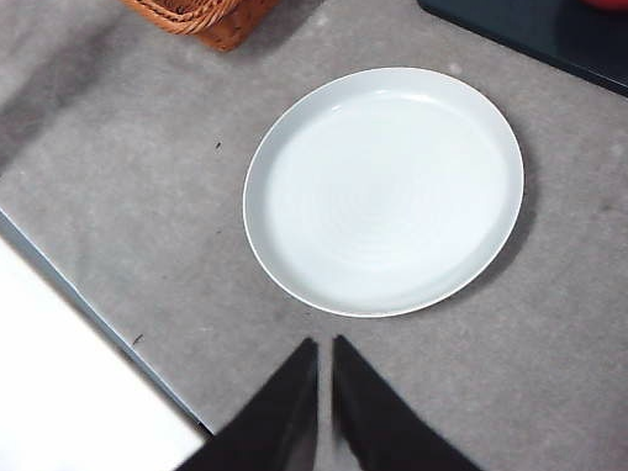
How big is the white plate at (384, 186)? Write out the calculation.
Real span ≈ 18.5 cm
Edge pixels: (256, 256), (509, 129)
Apparent span = √((509 - 256)² + (256 - 129)²) = 283 px
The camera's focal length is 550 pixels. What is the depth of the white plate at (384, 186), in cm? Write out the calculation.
Depth = focal length · real span / apparent span = 550 · 18.5 / 283 = 36.0 cm
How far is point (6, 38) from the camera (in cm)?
57.3
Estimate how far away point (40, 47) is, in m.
0.552
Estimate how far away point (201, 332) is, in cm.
37.5
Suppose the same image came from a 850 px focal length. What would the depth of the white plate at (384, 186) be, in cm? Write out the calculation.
Depth = focal length · real span / apparent span = 850 · 18.5 / 283 = 55.6 cm
